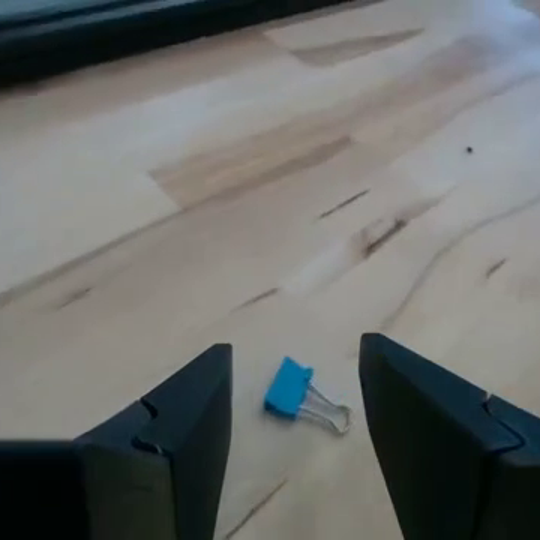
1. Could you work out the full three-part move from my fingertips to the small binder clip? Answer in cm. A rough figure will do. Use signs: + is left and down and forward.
[0, 2, 2]
